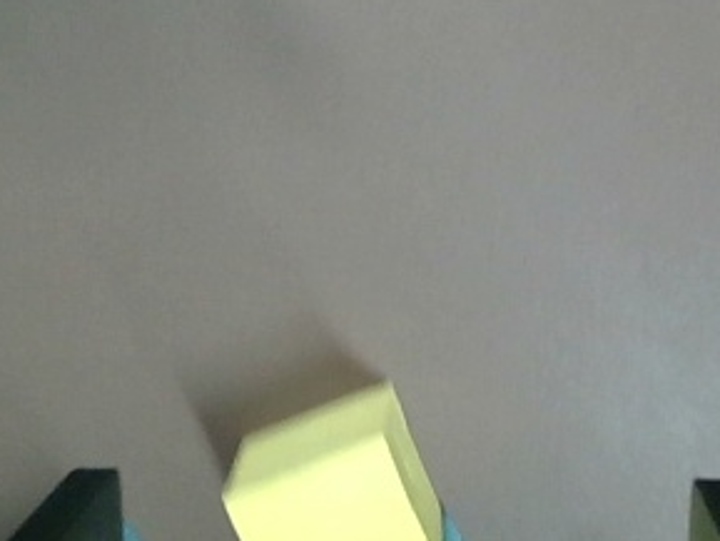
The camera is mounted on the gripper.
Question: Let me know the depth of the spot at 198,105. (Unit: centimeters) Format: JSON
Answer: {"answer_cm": 38.6}

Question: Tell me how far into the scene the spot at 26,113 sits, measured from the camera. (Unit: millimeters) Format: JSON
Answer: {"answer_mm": 389}

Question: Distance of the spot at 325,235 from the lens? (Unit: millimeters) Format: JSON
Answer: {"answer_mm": 394}

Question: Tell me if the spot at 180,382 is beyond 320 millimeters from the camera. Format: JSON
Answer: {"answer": true}

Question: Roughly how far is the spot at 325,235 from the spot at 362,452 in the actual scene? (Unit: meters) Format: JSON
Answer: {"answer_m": 0.094}

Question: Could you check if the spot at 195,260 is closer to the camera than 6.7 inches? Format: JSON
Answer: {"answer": false}

